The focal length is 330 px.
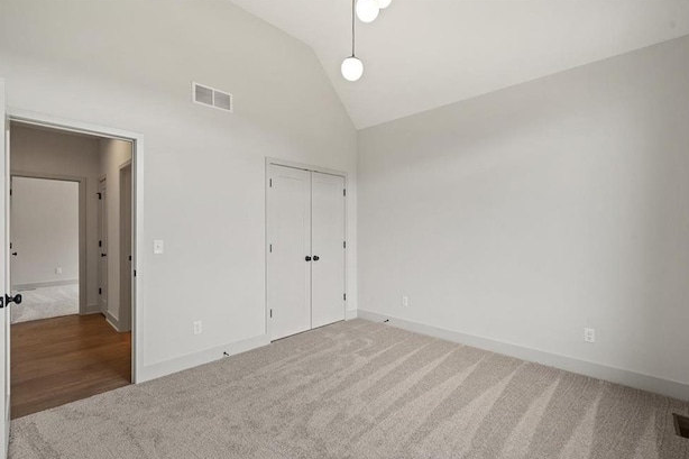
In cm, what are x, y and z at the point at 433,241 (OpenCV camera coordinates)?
(113, 16, 414)

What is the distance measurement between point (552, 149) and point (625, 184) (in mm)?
675

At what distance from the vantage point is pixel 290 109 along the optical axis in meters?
4.14

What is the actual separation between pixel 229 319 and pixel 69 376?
1.46 m

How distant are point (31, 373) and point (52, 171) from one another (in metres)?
3.07

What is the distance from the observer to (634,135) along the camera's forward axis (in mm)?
2766

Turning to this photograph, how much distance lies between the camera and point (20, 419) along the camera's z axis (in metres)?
2.37

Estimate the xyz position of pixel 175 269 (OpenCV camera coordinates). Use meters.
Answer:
(-1.61, 0.39, 3.15)

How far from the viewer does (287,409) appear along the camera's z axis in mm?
2459

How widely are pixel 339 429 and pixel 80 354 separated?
10.5ft

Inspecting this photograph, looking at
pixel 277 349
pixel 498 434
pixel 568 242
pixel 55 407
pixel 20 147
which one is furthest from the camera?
pixel 20 147

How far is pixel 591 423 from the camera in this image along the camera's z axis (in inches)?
87.8

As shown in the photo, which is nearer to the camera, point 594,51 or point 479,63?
point 594,51

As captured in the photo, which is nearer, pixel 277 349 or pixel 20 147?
pixel 277 349

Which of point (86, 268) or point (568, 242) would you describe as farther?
point (86, 268)

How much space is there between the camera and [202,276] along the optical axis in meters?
3.34

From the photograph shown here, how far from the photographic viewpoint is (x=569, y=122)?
309cm

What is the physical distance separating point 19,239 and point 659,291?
432 inches

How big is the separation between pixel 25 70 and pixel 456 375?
4.21 m

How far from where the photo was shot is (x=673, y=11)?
2464mm

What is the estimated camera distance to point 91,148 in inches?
209

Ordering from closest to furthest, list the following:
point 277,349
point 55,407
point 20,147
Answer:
1. point 55,407
2. point 277,349
3. point 20,147

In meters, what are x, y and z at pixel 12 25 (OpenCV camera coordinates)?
(-2.34, -1.44, 2.37)
